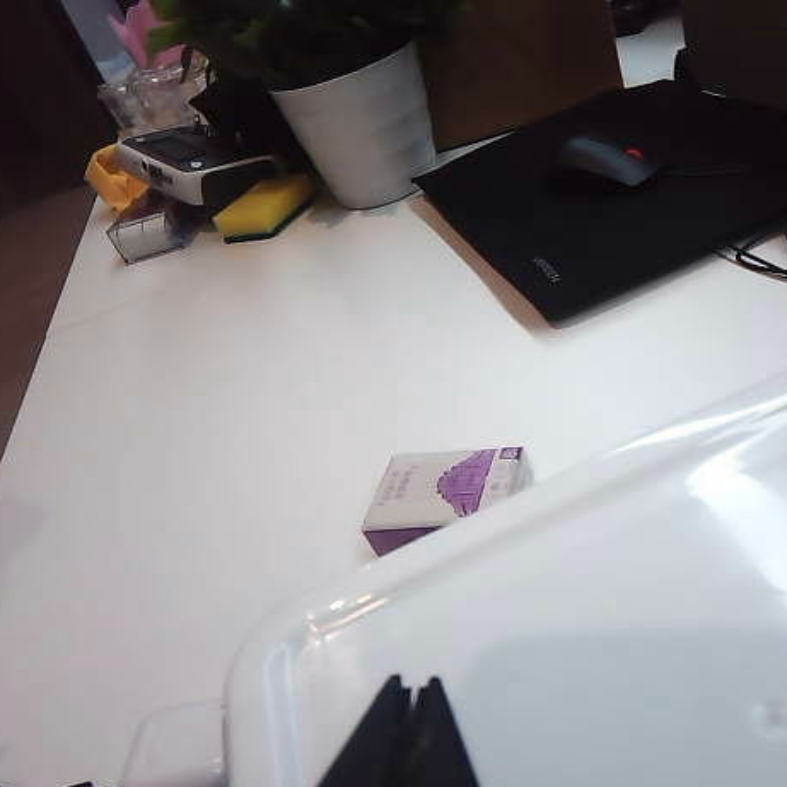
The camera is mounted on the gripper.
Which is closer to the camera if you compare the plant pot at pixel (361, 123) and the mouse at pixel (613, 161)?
the mouse
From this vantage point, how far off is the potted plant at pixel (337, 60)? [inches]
29.0 inches
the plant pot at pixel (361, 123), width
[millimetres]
128 millimetres
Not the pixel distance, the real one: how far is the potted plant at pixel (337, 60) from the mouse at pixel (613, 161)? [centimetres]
30.3 centimetres
